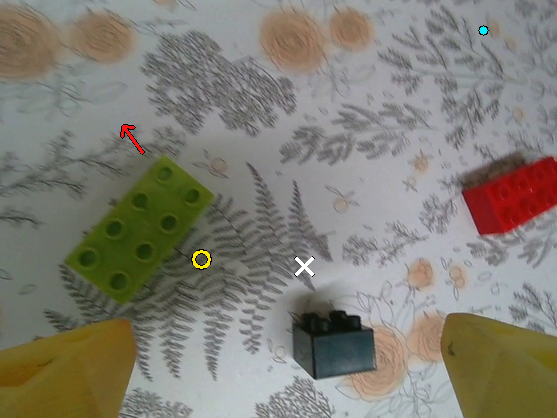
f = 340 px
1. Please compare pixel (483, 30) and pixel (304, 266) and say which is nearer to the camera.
I'd say pixel (304, 266).
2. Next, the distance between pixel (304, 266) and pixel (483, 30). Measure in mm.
Close to 222 millimetres.
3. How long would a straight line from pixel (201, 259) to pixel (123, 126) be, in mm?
It's about 80 millimetres.
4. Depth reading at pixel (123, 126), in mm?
That's 174 millimetres.
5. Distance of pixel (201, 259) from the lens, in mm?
Estimated at 175 millimetres.
